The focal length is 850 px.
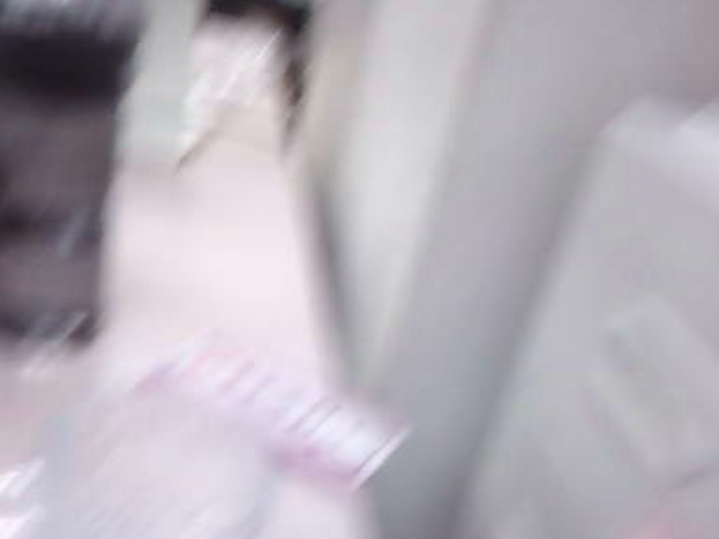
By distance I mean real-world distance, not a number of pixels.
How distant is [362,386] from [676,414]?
259mm

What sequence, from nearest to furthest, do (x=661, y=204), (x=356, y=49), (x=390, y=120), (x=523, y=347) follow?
(x=661, y=204) → (x=523, y=347) → (x=390, y=120) → (x=356, y=49)

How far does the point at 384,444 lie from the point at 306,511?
0.067 meters

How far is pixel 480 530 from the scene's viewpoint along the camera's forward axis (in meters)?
0.519

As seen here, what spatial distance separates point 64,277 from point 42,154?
0.229 ft

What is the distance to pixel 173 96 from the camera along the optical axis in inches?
28.41

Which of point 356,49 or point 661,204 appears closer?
point 661,204

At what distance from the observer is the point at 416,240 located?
49.8cm

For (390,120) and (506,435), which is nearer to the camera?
(506,435)

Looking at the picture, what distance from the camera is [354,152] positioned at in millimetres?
717

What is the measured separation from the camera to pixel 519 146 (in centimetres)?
45.5

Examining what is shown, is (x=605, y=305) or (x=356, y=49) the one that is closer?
(x=605, y=305)

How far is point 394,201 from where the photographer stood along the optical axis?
22.23 inches

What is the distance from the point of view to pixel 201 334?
53.2cm

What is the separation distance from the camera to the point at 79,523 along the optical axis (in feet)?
1.218

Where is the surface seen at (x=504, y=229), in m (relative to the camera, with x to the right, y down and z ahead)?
(0.080, -0.022, 0.474)

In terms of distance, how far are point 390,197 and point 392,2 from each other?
16.9 centimetres

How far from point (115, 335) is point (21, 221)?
0.103m

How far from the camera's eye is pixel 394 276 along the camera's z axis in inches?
21.08

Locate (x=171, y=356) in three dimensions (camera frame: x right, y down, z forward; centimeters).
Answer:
(-11.2, 5.2, 50.2)

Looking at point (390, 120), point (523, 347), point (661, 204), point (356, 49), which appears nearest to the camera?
point (661, 204)

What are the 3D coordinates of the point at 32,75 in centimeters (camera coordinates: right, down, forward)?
(-15.3, -9.1, 39.3)

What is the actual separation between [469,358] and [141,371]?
7.57 inches
